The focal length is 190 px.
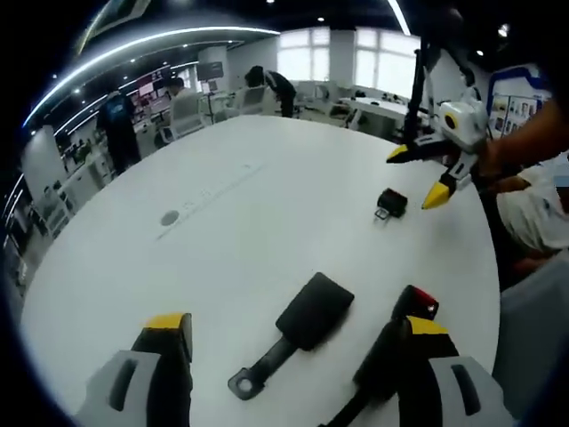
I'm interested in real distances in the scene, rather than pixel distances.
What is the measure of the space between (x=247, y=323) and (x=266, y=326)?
2.1cm

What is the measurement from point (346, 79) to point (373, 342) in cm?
527.7

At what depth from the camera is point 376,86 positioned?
3.288 meters

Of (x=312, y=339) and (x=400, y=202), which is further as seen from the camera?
(x=400, y=202)

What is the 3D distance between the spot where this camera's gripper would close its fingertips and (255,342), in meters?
0.091

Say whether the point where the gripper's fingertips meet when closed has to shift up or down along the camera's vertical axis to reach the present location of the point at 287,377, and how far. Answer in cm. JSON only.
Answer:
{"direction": "down", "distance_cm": 8.7}

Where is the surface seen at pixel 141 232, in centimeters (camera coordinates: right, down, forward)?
(-27.5, 1.0, 26.2)

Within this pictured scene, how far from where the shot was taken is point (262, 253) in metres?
0.246

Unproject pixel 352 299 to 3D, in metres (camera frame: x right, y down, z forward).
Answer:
(0.064, 0.077, 0.183)

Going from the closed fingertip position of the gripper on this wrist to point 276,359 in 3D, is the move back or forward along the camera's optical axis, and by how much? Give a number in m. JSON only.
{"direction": "forward", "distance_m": 0.037}

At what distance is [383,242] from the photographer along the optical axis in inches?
10.29

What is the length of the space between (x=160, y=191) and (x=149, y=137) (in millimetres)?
2500

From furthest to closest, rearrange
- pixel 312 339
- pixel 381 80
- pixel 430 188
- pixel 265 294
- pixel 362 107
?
pixel 381 80, pixel 362 107, pixel 430 188, pixel 265 294, pixel 312 339

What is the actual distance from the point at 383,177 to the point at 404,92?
4609 millimetres

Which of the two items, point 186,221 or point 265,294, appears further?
point 186,221

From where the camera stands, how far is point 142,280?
0.651ft

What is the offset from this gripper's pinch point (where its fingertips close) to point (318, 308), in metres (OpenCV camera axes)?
(0.022, 0.020, 0.053)

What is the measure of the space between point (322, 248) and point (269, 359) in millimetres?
157

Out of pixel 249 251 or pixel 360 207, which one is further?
pixel 360 207

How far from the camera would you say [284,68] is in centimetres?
383.4

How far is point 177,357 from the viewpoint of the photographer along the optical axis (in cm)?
5.6

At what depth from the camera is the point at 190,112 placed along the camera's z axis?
1.599m

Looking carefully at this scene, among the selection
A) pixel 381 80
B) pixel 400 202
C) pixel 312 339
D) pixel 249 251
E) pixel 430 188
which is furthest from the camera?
pixel 381 80

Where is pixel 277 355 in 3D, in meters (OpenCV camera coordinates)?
(-0.015, 0.128, 0.156)

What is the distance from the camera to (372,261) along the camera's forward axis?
239 mm

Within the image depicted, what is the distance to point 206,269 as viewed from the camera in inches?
8.75

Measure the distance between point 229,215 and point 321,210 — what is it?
150mm
